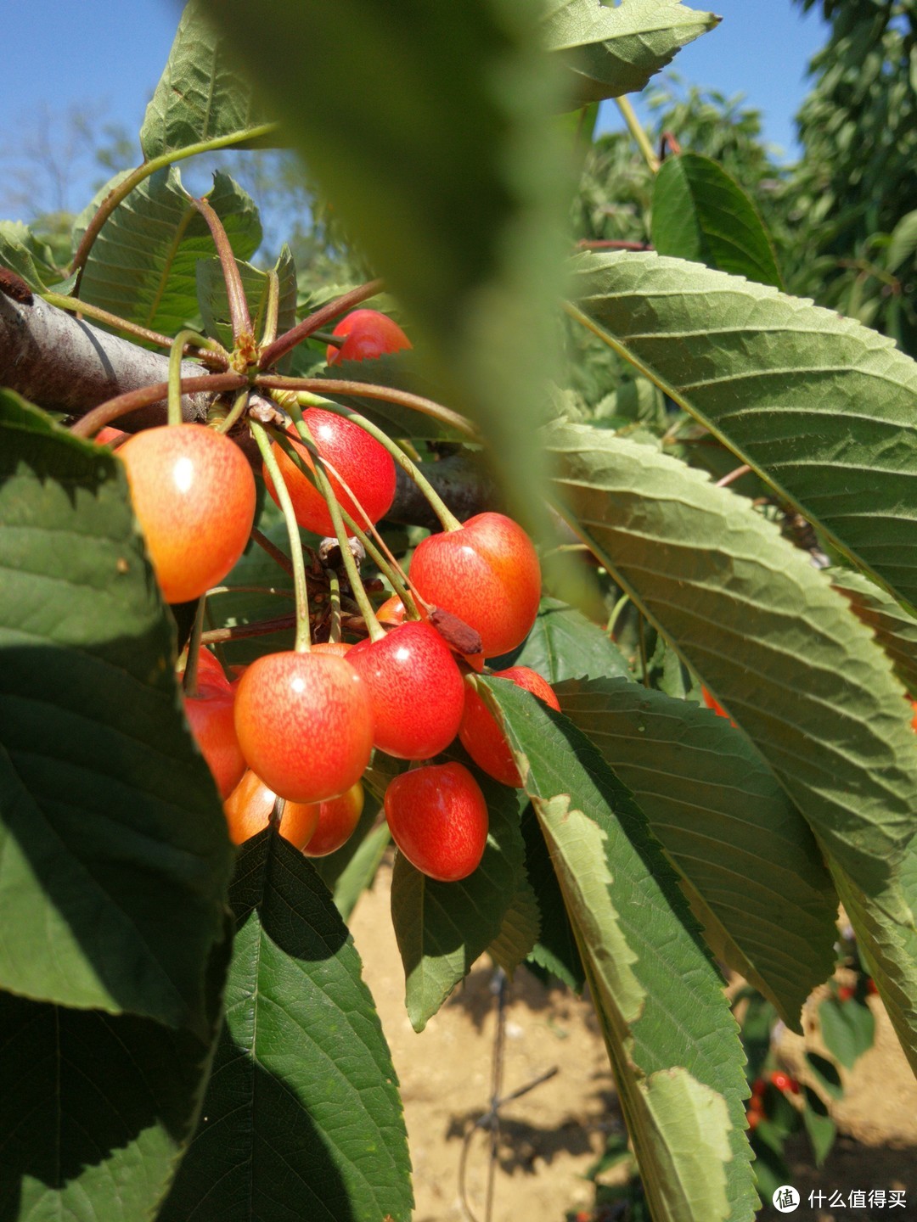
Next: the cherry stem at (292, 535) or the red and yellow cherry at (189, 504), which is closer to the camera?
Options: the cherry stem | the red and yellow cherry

the red and yellow cherry

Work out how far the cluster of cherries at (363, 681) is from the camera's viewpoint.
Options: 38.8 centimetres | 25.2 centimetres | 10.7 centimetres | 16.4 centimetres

16.4 centimetres

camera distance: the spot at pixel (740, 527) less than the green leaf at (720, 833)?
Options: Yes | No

Yes

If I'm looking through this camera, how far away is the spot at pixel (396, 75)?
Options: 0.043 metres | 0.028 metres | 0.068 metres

0.068 metres

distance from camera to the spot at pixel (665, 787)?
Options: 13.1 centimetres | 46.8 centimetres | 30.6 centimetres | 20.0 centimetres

20.0 centimetres

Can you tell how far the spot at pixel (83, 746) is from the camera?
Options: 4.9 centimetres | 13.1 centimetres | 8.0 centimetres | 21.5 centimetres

13.1 centimetres

